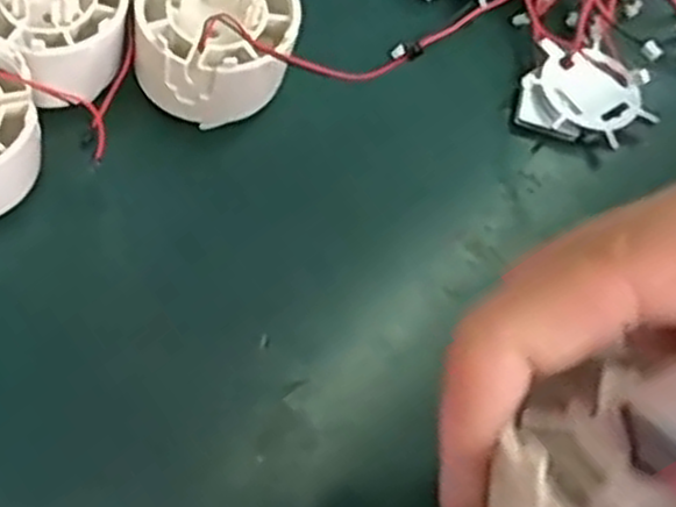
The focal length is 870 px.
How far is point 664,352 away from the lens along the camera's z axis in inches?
6.34

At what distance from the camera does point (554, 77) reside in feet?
1.063

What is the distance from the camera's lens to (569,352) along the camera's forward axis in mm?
156

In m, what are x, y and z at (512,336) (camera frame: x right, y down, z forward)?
(0.026, 0.013, 0.155)

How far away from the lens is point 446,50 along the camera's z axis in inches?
13.33

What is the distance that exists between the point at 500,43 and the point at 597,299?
20.9 centimetres

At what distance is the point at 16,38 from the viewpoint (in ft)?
0.834

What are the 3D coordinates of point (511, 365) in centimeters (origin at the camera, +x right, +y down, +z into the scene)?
(2.6, 1.7, 15.5)

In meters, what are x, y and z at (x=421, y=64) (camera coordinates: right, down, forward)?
(0.028, -0.070, 0.333)

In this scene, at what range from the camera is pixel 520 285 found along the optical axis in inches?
6.22

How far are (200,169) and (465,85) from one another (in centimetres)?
10.1

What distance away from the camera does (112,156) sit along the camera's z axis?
0.986 ft

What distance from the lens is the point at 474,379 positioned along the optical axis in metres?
0.156

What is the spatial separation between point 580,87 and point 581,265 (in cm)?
18.5

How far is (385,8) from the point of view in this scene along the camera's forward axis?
1.124 feet
